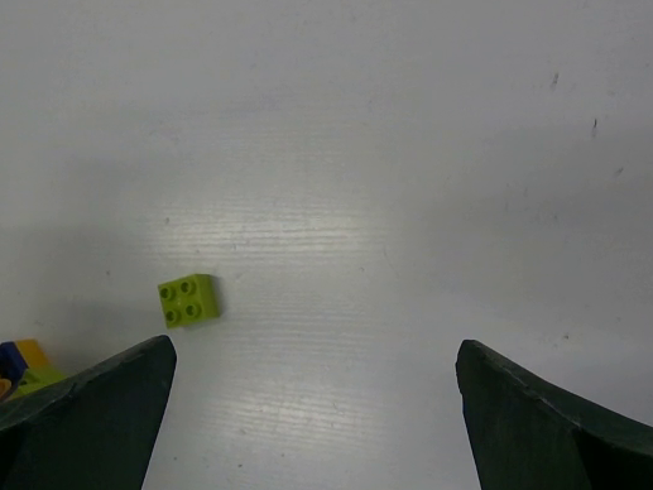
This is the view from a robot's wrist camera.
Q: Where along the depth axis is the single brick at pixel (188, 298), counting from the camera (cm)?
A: 33.6 centimetres.
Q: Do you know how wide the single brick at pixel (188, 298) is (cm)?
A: 3.8 centimetres.
